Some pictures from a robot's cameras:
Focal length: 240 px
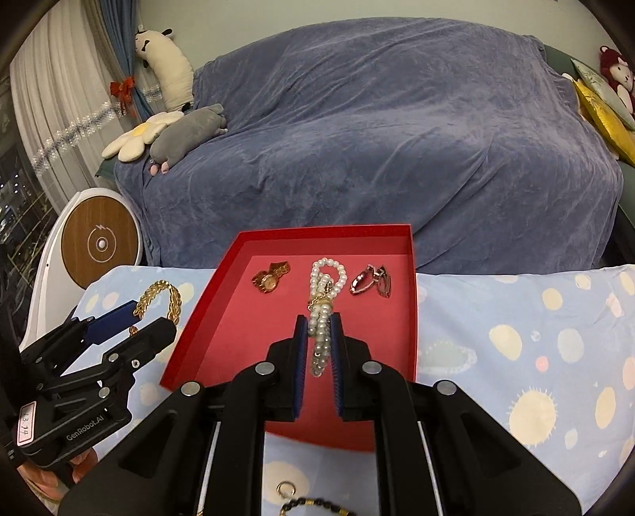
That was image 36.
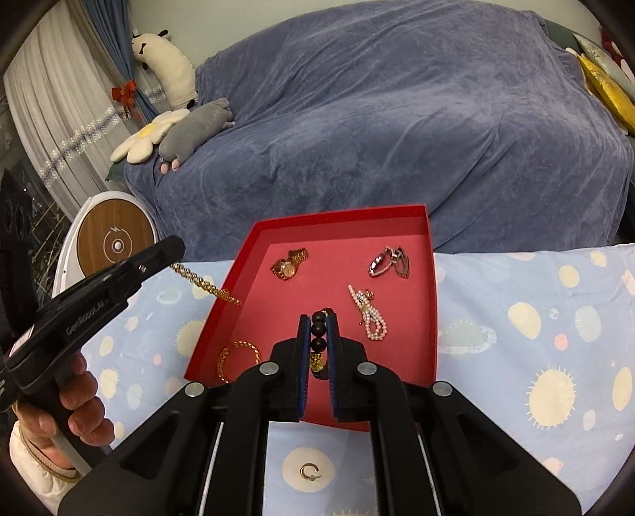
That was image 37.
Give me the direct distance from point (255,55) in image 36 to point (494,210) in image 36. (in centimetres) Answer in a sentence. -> It's about 134.9 cm.
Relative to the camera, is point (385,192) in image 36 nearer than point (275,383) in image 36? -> No.
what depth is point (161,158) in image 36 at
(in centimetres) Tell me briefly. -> About 89.6 cm from the camera.
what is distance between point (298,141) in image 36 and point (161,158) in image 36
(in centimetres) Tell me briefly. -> ~68.9 cm
